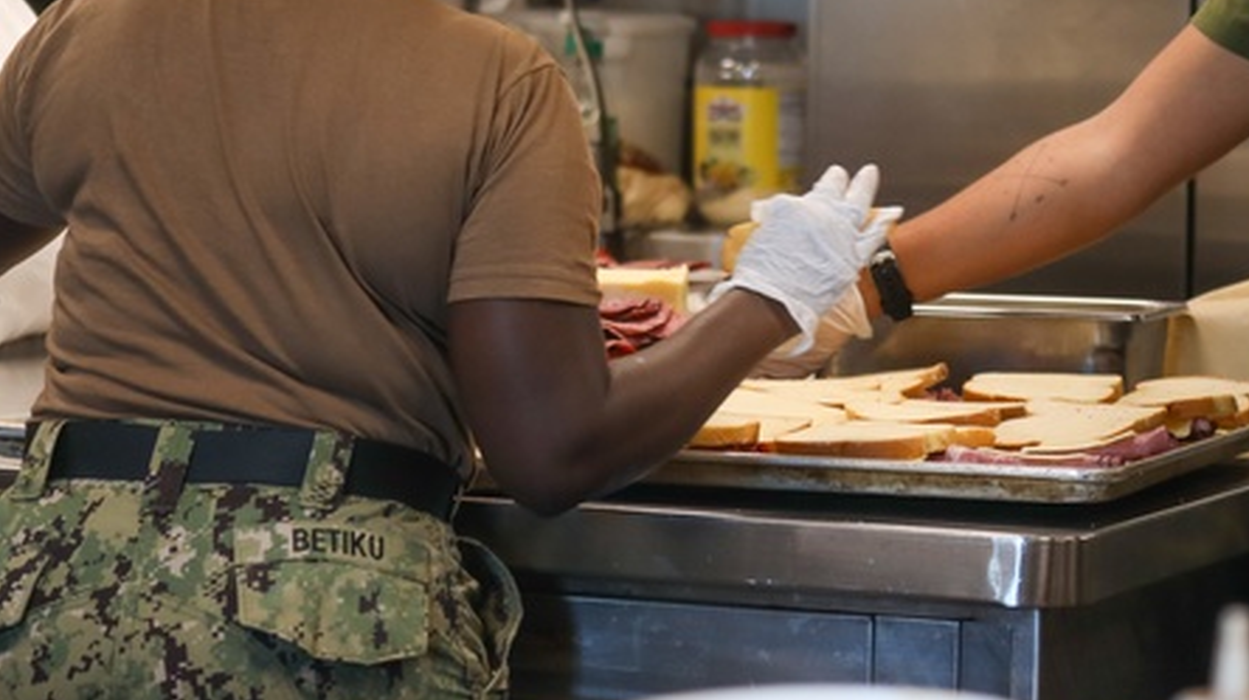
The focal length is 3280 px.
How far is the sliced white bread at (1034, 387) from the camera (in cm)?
307.8
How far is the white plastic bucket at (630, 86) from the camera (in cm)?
528.1
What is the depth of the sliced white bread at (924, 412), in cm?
288.3
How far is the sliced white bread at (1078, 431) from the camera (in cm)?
279.3
